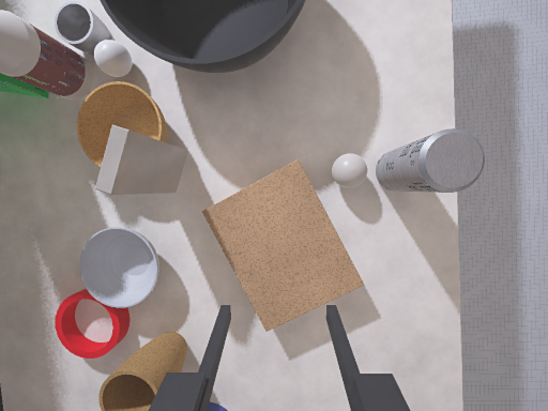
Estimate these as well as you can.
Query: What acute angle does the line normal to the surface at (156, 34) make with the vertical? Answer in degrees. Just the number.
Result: 68
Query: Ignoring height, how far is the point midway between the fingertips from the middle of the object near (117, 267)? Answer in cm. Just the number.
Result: 22
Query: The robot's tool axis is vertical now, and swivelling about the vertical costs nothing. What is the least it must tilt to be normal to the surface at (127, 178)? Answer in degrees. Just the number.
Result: 90
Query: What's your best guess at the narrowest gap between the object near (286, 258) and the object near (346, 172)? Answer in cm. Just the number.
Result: 3
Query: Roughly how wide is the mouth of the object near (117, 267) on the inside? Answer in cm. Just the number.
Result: 10
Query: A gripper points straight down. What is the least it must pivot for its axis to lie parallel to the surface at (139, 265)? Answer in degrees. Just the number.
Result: 90
